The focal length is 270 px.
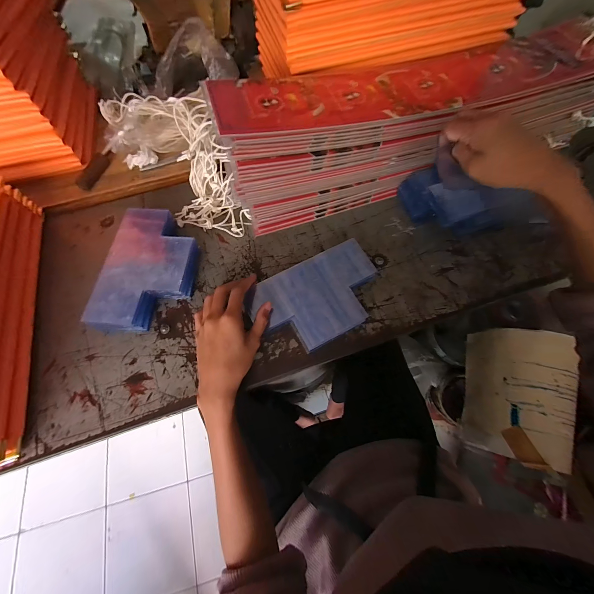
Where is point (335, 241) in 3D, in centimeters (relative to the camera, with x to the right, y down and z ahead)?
(5.6, -8.1, 39.0)

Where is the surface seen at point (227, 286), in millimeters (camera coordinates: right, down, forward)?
(-85, -13, 324)

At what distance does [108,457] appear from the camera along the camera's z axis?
41.13 inches

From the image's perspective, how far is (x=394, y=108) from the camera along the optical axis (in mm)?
325

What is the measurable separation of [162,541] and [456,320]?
1300mm

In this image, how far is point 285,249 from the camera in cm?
38.5

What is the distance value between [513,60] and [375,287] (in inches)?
14.71

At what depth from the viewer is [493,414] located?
69.4 cm

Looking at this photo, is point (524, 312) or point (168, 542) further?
point (168, 542)

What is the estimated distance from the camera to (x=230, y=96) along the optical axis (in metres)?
0.306

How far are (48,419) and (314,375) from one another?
2.145ft

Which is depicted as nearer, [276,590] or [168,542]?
[276,590]

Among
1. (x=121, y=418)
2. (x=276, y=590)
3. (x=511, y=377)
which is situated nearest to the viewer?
(x=276, y=590)

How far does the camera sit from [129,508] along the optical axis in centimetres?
98.5

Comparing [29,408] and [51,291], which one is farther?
[51,291]

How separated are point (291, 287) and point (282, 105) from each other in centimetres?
21.4

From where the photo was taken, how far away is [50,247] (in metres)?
0.389

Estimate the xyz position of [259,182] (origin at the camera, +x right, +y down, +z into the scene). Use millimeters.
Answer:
(-48, -145, 336)

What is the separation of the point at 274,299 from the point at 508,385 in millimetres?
713

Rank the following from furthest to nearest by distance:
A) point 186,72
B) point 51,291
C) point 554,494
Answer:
point 554,494 → point 186,72 → point 51,291

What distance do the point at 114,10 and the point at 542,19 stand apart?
128.5 centimetres

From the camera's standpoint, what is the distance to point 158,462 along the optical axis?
1047mm

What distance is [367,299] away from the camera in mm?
352
